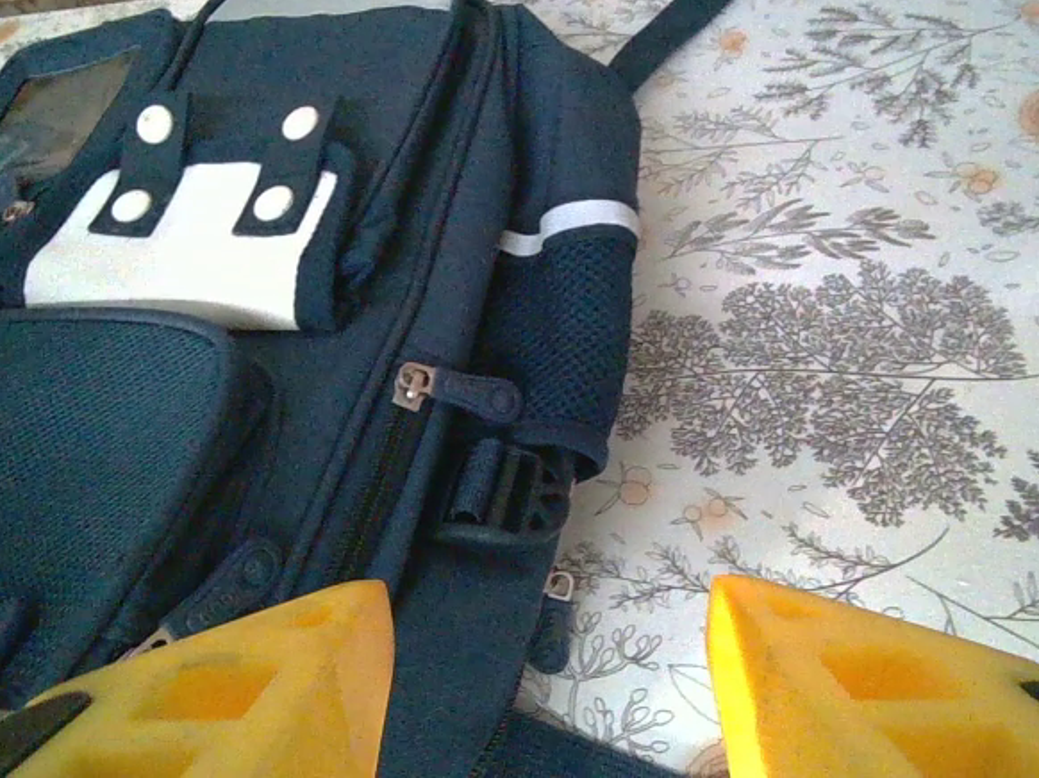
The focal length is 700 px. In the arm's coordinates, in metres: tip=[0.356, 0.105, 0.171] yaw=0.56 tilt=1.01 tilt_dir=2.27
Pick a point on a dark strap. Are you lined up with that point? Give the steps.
Dark strap: at (700, 2)
Spot straight below the gripper: (654, 708)
Gap right in the picture ~ 0.060 m
Gap up in the picture ~ 0.337 m
Picture right, in the arm's axes = (cos(yaw), sin(yaw)) = (cos(0.56), sin(0.56)) = (0.847, 0.531)
Picture up, in the arm's axes = (-sin(yaw), cos(yaw)) = (-0.531, 0.847)
Move = gap right * picture right + gap up * picture up = 0.060 * (0.847, 0.531) + 0.337 * (-0.531, 0.847) = (-0.128, 0.317) m
Goal = tip + move = (0.356, 0.105) + (-0.128, 0.317) = (0.228, 0.422) m
Distance to move = sqrt((-0.128)**2 + 0.317**2) = 0.342 m
Lined up (within 0.02 m)? 0.342 >= 0.02, so no
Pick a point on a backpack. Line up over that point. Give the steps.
Backpack: at (299, 241)
Spot straight below the gripper: (654, 708)
Gap right in the picture ~ -0.087 m
Gap up in the picture ~ 0.124 m
Picture right, in the arm's axes = (cos(yaw), sin(yaw)) = (cos(0.56), sin(0.56)) = (0.847, 0.531)
Picture up, in the arm's axes = (-sin(yaw), cos(yaw)) = (-0.531, 0.847)
Move = gap right * picture right + gap up * picture up = -0.087 * (0.847, 0.531) + 0.124 * (-0.531, 0.847) = (-0.140, 0.059) m
Goal = tip + move = (0.356, 0.105) + (-0.140, 0.059) = (0.216, 0.164) m
Distance to move = sqrt((-0.140)**2 + 0.059**2) = 0.152 m
Lined up before the move (within 0.02 m)? 0.152 >= 0.02, so no
